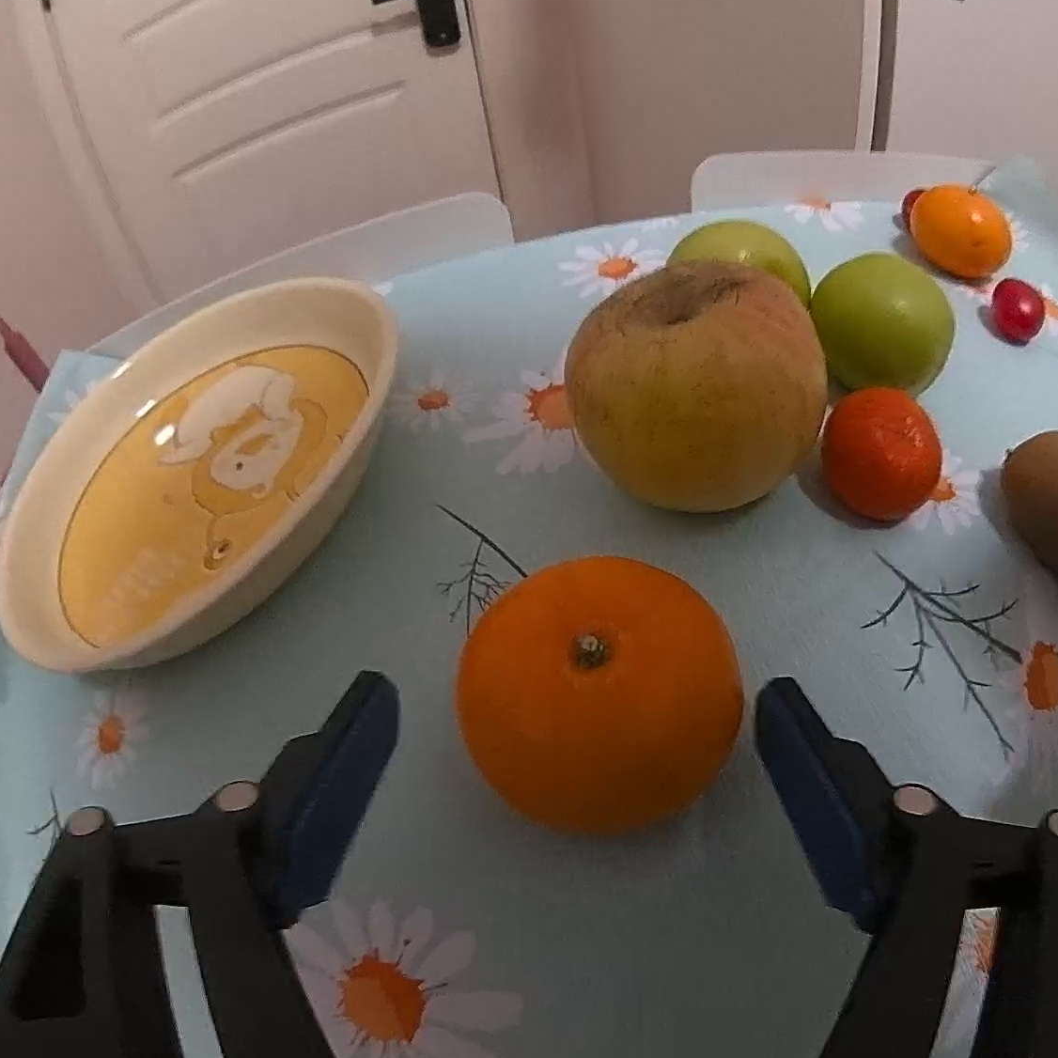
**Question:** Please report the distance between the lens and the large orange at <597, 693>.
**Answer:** roughly 3.7 inches

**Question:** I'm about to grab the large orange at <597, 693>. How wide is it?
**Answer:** roughly 2.1 inches

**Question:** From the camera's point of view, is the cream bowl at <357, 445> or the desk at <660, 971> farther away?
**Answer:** the cream bowl

